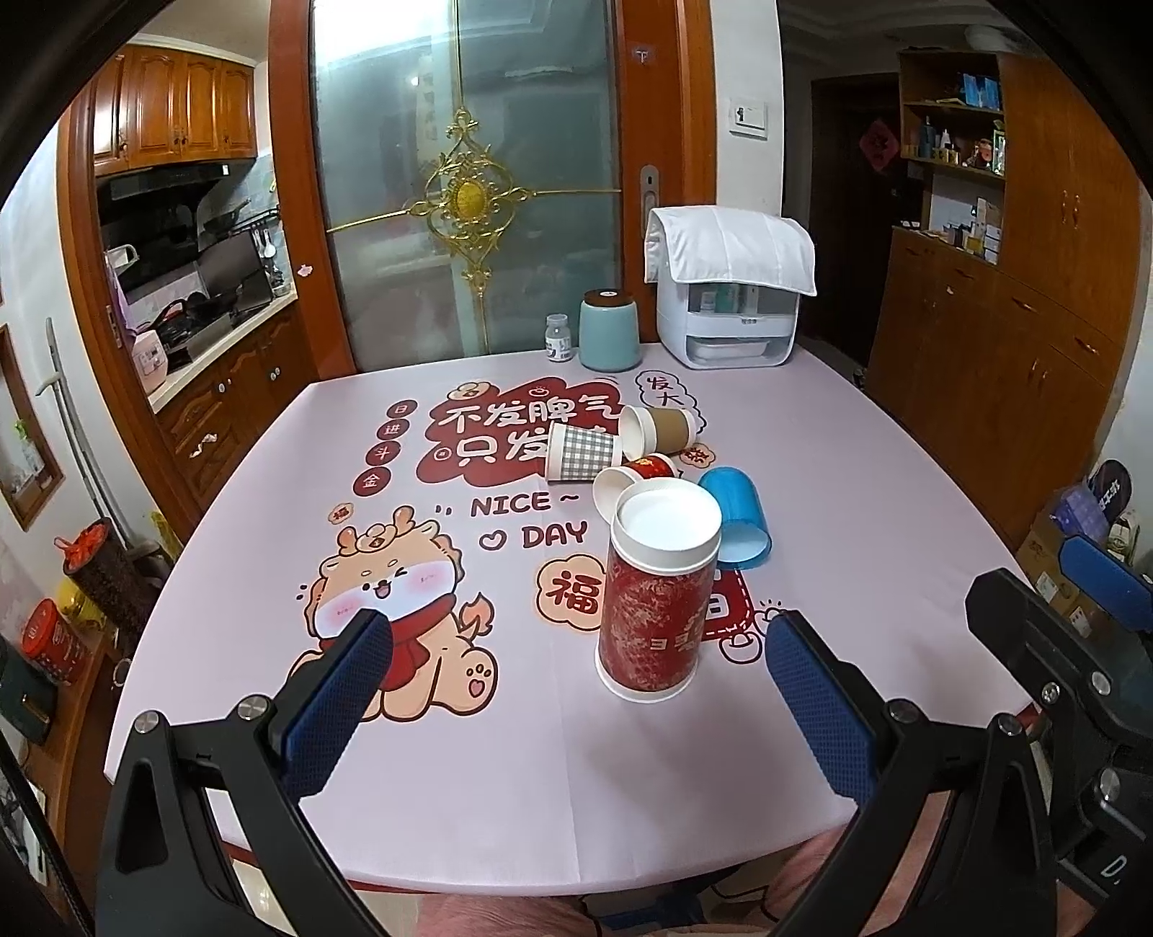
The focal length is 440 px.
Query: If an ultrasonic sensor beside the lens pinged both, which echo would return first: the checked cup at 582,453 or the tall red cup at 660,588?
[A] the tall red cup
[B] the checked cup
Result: A
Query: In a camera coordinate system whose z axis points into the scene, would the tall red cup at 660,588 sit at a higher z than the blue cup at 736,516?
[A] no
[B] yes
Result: A
